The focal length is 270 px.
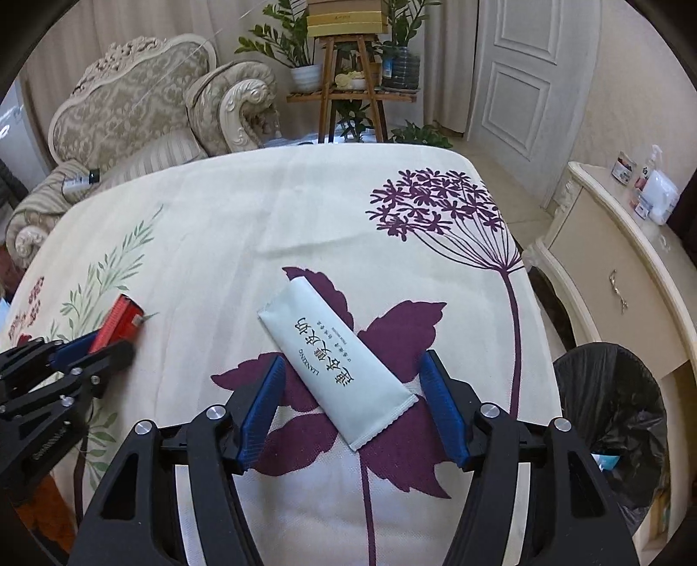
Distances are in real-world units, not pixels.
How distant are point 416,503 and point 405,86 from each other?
1.259 meters

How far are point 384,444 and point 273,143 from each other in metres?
1.309

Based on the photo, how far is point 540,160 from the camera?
109.7cm

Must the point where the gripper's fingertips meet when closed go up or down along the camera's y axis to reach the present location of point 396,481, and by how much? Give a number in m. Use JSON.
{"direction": "down", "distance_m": 0.045}

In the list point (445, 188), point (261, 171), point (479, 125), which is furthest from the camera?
point (479, 125)

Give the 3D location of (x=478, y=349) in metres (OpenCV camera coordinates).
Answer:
(0.066, 0.029, 0.126)

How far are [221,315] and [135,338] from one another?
0.243 feet

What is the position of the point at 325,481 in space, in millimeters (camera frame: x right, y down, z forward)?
(-12, 83, 95)

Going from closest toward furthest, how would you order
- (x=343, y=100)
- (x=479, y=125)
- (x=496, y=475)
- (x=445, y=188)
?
(x=496, y=475) → (x=445, y=188) → (x=343, y=100) → (x=479, y=125)

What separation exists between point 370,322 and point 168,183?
1.009 feet

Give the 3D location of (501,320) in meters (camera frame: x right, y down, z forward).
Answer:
(0.085, 0.016, 0.135)

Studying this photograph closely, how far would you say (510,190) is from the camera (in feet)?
4.275

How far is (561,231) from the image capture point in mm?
672

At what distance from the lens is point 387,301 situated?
0.146 m

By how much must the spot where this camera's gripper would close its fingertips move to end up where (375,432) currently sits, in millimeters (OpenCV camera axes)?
(9, 25, -24)

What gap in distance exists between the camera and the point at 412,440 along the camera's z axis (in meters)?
0.103

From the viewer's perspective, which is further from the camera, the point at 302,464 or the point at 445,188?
the point at 445,188

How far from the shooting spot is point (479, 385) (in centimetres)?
11.5

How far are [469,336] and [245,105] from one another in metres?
1.040

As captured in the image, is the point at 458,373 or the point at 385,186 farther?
the point at 385,186

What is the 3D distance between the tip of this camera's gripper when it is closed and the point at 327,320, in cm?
2.6

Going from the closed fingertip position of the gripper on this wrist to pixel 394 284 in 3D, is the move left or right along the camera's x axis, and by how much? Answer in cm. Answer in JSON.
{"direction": "right", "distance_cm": 2.3}

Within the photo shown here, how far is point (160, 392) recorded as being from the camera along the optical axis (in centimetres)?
11.8

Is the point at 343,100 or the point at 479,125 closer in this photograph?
the point at 343,100

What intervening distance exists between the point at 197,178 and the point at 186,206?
5.6 cm

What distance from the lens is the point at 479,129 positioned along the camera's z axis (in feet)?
4.948

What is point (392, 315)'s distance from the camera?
0.141 meters
